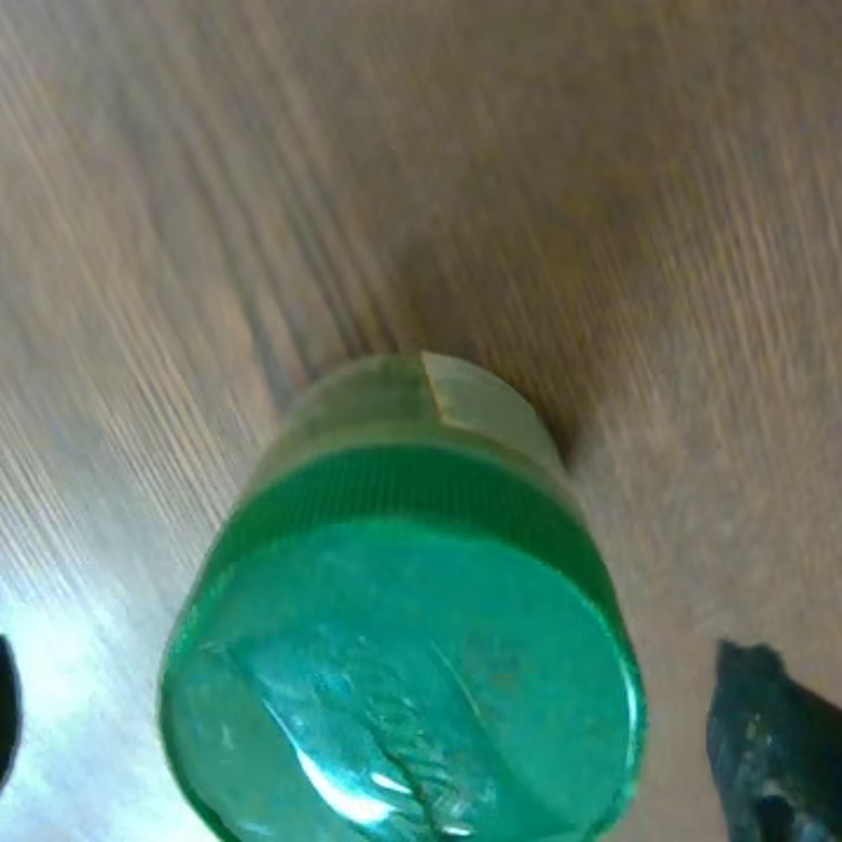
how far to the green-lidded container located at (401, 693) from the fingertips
The fingertips are 0.8 centimetres from the green-lidded container located at (401, 693).
